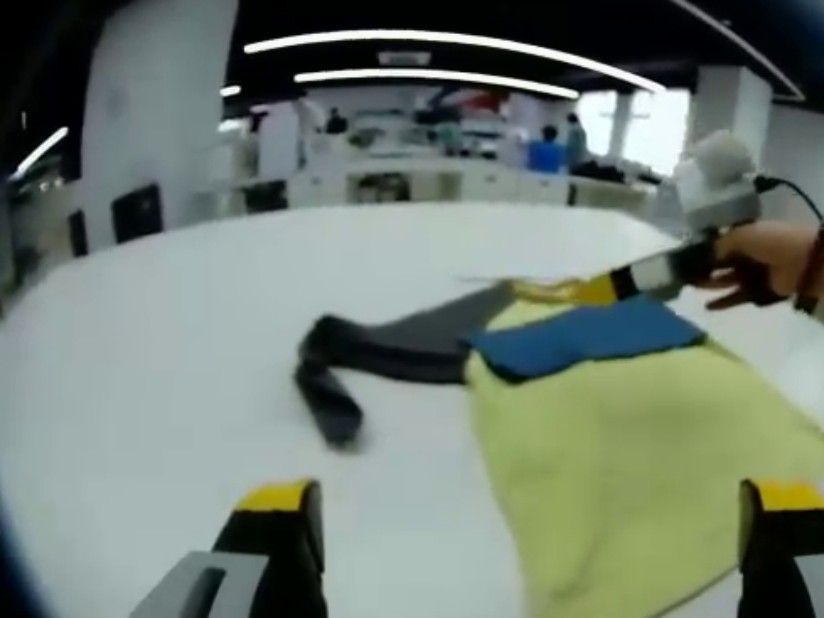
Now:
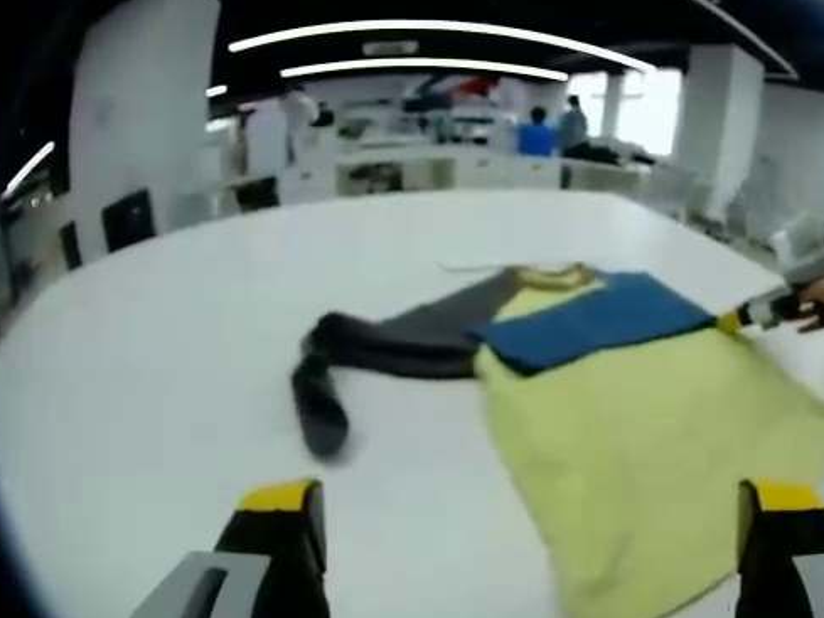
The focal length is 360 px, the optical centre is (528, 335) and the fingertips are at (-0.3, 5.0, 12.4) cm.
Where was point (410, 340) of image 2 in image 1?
[403, 346]
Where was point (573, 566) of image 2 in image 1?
[546, 572]
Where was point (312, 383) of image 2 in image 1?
[313, 382]
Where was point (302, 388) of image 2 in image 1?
[304, 387]
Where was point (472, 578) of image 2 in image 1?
[451, 578]
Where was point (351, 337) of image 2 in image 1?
[347, 340]
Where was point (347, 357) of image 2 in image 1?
[345, 360]
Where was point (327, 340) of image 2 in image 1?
[322, 344]
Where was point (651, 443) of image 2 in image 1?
[635, 452]
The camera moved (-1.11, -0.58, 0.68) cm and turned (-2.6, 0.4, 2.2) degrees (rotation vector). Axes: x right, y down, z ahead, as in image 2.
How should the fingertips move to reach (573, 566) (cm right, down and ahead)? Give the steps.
Same point in image 1: (546, 572)
Lens distortion: too large to triangulate
Depth ≈ 17.2 cm
Right of the camera ≈ 2.6 cm
Down from the camera ≈ 13.1 cm
From the fingertips = (right, down, depth) - fingertips = (2.6, 13.1, 17.2) - (-0.3, 5.0, 12.4) = (2.9, 8.1, 4.8) cm
If I closed now, would that point be between the fingertips? no
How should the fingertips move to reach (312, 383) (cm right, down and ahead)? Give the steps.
Same point in image 1: (313, 382)
Lens distortion: too large to triangulate
Depth ≈ 24.3 cm
Right of the camera ≈ -16.9 cm
Down from the camera ≈ 3.7 cm
From the fingertips = (right, down, depth) - fingertips = (-16.9, 3.7, 24.3) - (-0.3, 5.0, 12.4) = (-16.6, -1.3, 11.9) cm
If I closed now, would that point be between the fingertips? no
